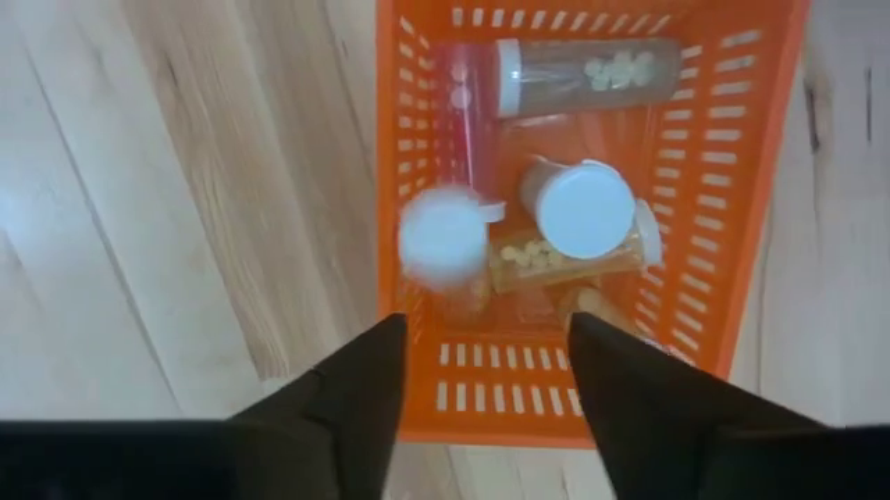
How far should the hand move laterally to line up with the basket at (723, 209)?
Right 8.1 cm.
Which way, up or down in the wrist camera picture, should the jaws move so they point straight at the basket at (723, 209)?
Up.
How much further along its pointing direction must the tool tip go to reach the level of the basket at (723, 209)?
4.7 cm.
